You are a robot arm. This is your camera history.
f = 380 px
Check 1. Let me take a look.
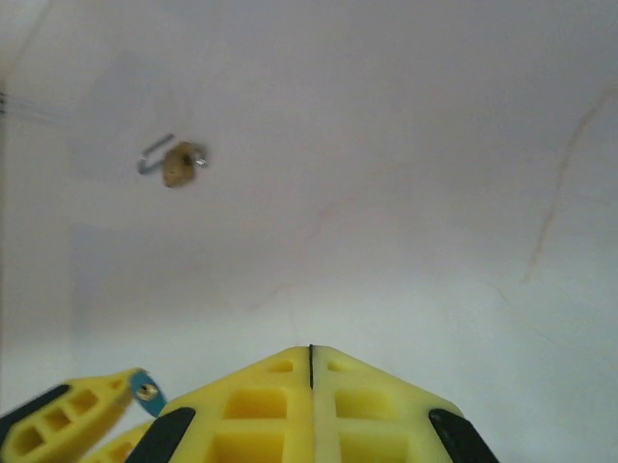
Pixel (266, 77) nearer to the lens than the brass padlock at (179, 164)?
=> Yes.
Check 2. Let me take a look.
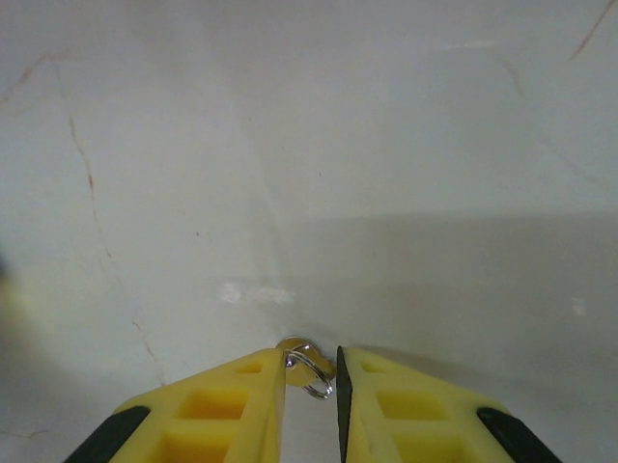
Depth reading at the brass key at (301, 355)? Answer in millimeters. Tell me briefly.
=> About 104 mm.
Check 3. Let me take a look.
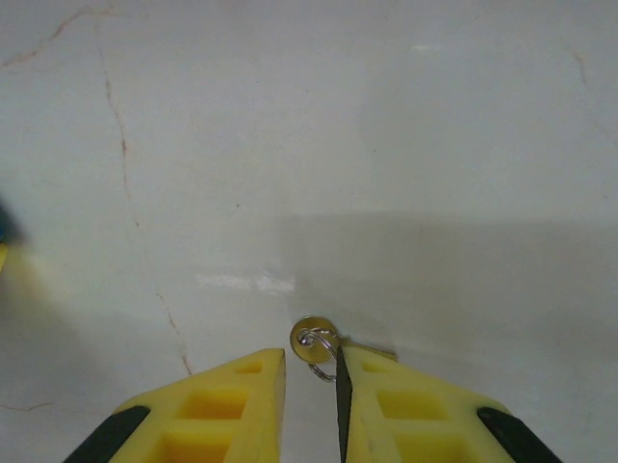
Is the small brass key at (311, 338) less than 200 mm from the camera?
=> Yes.
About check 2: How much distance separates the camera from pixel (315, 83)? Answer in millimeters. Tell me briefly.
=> Maybe 83 mm.
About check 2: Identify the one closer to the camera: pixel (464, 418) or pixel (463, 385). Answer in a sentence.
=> Pixel (464, 418) is closer.
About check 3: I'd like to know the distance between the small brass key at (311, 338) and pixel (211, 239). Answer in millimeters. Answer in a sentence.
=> I'd say 41 mm.
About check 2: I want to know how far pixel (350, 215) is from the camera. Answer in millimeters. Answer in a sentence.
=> The depth is 89 mm.
